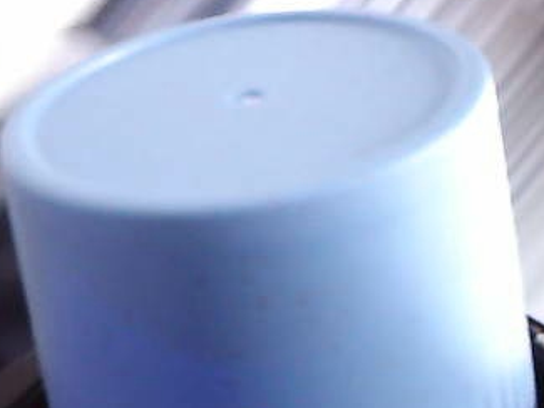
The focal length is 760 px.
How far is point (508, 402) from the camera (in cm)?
9.5
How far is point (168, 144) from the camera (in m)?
0.085
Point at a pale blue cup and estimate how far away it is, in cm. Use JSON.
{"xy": [263, 223], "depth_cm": 7.6}
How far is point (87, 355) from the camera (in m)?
0.086
